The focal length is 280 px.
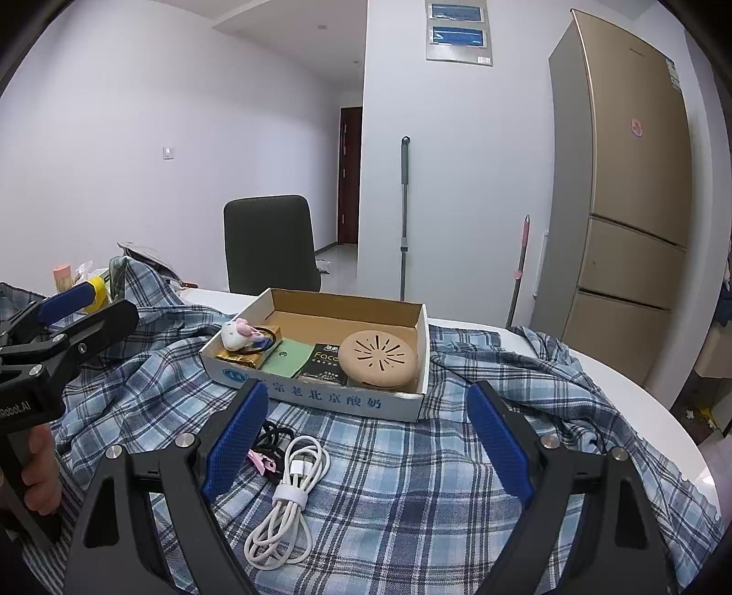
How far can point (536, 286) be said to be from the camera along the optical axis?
1.219 metres

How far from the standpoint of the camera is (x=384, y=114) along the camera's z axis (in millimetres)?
1138

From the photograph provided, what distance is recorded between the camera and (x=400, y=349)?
0.971 feet

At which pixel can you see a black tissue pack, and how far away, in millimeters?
(326,362), 299 millimeters

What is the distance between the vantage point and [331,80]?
287.7cm

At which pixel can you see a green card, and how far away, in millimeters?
[282,359], 319 millimeters

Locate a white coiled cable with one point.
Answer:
[286,499]

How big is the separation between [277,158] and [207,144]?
980mm

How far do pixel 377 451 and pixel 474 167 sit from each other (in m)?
1.276

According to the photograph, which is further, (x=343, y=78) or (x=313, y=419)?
(x=343, y=78)

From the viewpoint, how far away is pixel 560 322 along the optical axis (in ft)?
2.849

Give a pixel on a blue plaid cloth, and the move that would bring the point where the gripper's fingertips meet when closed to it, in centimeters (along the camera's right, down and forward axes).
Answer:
(412, 494), offset (3.4, 10.3, 4.2)

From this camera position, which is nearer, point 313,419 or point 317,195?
point 313,419

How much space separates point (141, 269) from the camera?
308 millimetres

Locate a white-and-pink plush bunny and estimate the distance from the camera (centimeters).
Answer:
[237,333], 28.8 centimeters

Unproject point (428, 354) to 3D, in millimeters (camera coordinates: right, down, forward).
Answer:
(66, 50, 286)

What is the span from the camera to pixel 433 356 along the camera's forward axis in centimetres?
35.0

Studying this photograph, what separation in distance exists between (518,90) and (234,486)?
62.25 inches

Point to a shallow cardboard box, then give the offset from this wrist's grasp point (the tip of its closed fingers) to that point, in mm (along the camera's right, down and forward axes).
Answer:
[320, 398], offset (-43, 51, 125)

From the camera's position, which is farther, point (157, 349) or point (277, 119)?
point (277, 119)

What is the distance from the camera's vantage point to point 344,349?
27.9 centimetres

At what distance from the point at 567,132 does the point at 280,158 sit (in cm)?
259.8

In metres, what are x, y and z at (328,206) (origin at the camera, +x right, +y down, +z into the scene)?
(-0.523, -1.421, 3.844)
